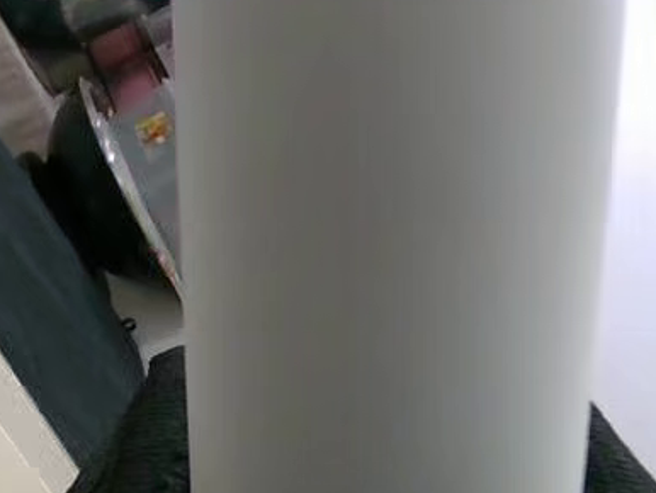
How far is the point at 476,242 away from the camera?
59 mm

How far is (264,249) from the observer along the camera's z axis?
6.1 centimetres

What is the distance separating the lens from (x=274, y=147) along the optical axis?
6.1 cm

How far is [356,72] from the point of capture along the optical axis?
0.194ft

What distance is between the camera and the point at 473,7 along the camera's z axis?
5.8 centimetres

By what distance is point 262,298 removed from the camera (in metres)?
0.06

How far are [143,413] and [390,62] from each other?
0.135 ft

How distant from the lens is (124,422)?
2.67 inches

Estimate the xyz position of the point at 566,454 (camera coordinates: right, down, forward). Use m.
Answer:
(0.020, 0.018, 0.058)

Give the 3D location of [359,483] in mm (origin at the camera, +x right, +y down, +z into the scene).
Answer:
(3, 19, 54)

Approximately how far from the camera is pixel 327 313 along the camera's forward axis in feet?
0.19

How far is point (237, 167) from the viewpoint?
62 mm

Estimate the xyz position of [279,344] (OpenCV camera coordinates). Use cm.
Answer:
(-0.4, 0.8, 5.7)

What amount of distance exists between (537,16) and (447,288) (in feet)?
0.08

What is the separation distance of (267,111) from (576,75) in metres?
0.03

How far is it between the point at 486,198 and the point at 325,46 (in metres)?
0.02
